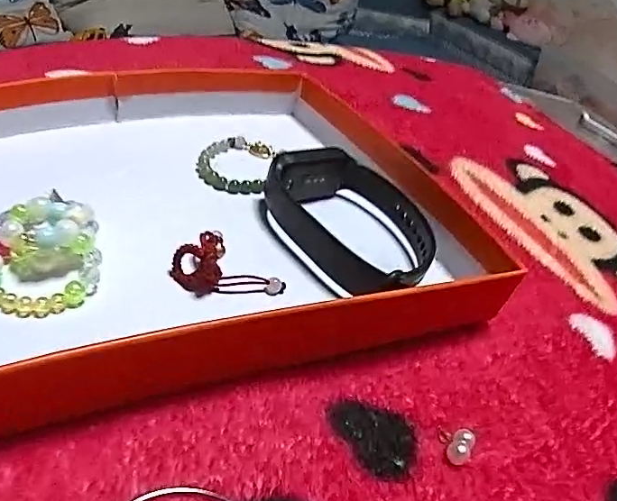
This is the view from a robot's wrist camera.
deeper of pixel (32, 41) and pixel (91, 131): pixel (32, 41)
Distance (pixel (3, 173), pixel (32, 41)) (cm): 138.1
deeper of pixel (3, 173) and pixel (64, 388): pixel (3, 173)
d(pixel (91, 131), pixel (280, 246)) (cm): 12.7
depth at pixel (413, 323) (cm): 19.8
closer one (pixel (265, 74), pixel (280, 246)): pixel (280, 246)
